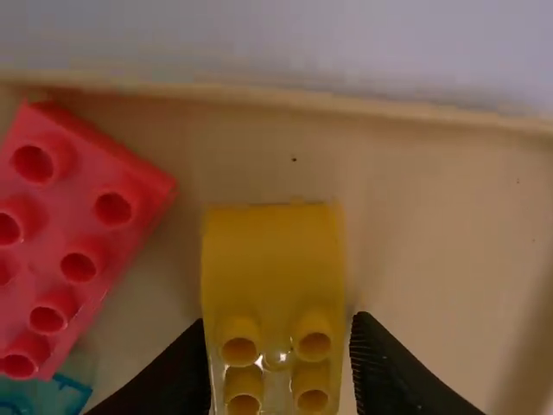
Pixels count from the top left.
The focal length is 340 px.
1. Hey, quick one: is the yellow block seen at (272,251) or the teal block seen at (56,397) farther from the gripper's fingertips?
The teal block
2. quick one: does the yellow block seen at (272,251) move right or left to get to the red studded block seen at (79,246)?
Left
3. quick one: in the image, would the red studded block seen at (79,246) go down or up to get to the teal block seen at (56,397)?
Down
